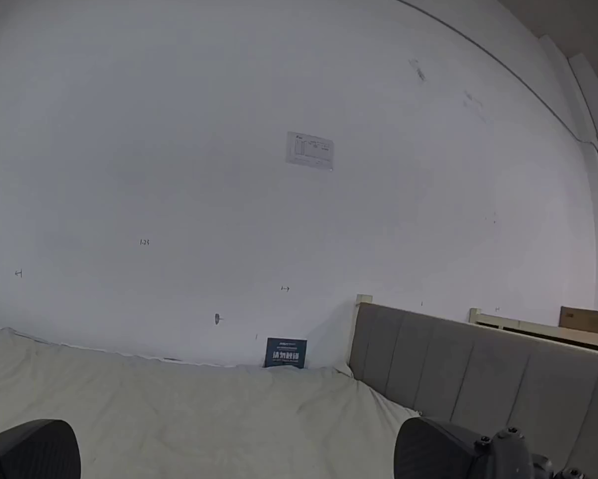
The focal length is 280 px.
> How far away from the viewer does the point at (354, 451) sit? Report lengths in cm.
48.1 cm.
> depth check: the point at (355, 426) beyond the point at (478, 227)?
No.
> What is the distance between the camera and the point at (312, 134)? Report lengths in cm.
131.3 cm.
